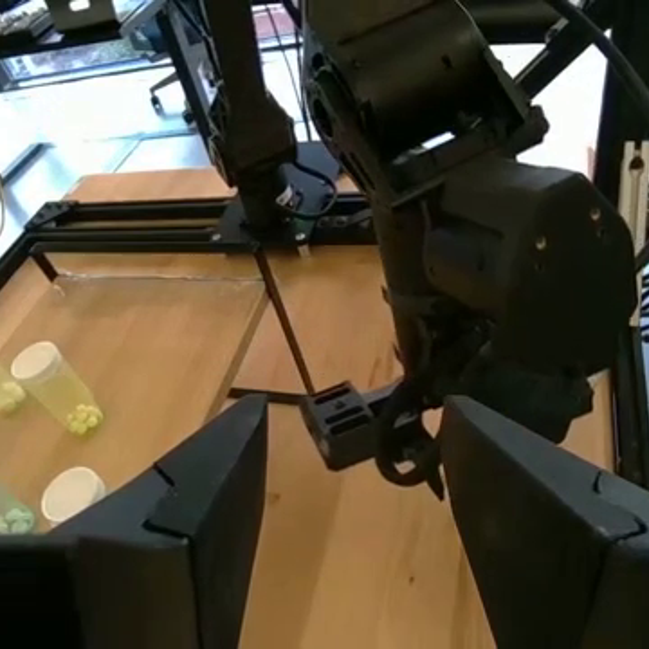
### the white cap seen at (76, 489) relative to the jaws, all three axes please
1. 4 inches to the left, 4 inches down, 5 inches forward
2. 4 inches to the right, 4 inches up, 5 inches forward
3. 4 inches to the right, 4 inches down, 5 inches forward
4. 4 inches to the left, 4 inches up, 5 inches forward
1. 4 inches to the left, 4 inches down, 5 inches forward

